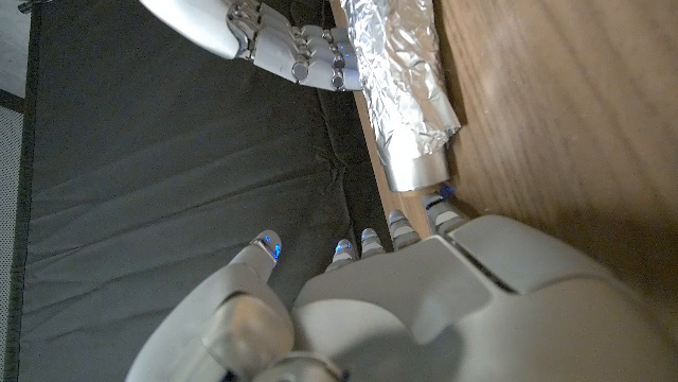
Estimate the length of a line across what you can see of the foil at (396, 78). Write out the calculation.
True span ≈ 4.6 cm
Edges: (364, 87), (440, 68)
Span in the image = √((440 − 364)² + (87 − 68)²) = 78 px
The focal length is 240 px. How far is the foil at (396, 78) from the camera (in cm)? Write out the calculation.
Distance = focal length × true span ÷ span in the image = 240 × 4.6 ÷ 78 = 14.2 cm
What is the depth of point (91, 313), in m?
0.500
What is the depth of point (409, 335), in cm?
5.4
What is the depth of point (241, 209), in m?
0.522
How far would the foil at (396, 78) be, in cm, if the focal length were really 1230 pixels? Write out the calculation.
Distance = focal length × true span ÷ span in the image = 1230 × 4.6 ÷ 78 = 72.5 cm
